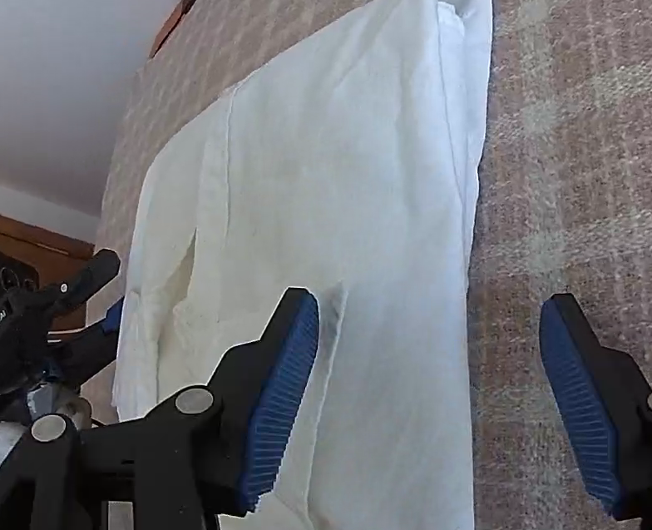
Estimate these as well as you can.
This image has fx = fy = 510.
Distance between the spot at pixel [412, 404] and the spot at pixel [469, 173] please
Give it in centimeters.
Just about 6.4 cm.
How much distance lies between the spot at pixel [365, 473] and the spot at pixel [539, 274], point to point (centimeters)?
roughly 6.8 cm
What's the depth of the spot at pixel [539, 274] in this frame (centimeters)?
Approximately 12.4 cm.
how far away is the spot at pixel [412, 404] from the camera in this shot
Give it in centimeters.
Around 12.0 cm.
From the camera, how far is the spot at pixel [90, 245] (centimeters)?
The camera is 172.3 cm from the spot at pixel [90, 245].
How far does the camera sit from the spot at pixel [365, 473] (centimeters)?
Approximately 12.4 cm.
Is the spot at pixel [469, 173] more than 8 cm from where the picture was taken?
yes
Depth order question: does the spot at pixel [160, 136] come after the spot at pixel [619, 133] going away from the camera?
yes
